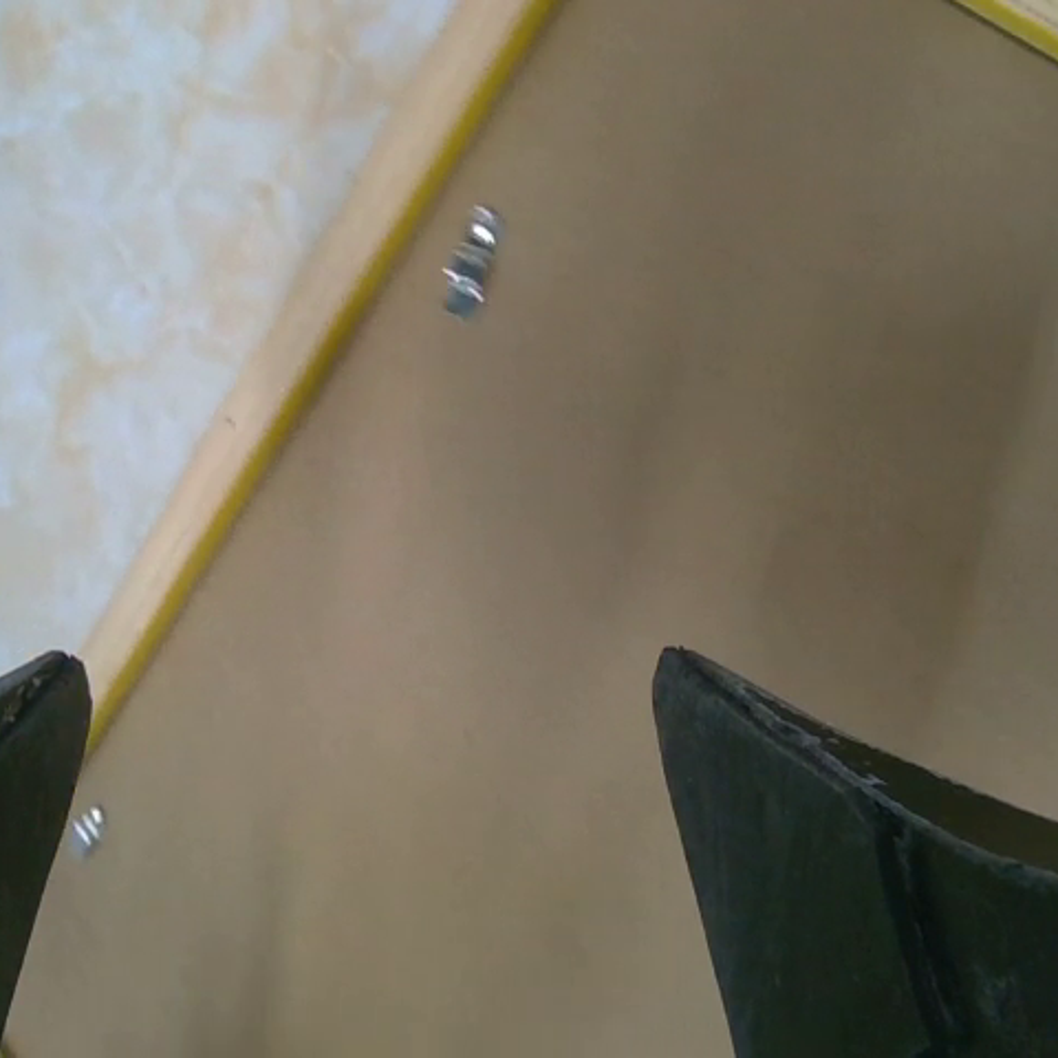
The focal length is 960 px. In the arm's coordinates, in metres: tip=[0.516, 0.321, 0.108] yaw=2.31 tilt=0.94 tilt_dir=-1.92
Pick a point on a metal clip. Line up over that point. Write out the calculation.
Metal clip: at (468, 270)
Spot straight below the gripper: (560, 607)
Error right in the picture ≈ -0.021 m
Error up in the picture ≈ 0.076 m
Picture right, in the arm's axes = (cos(yaw), sin(yaw)) = (cos(2.31), sin(2.31)) = (-0.674, 0.739)
Picture up, in the arm's axes = (-sin(yaw), cos(yaw)) = (-0.739, -0.674)
Move = error right × picture right + error up × picture up = -0.021 × (-0.674, 0.739) + 0.076 × (-0.739, -0.674) = (-0.042, -0.067) m
Goal = tip + move = (0.516, 0.321) + (-0.042, -0.067) = (0.474, 0.254) m
Length of the move = √((-0.042)² + (-0.067)²) = 0.079 m
Lined up before the move (within 0.02 m)? 0.079 ≥ 0.02, so no
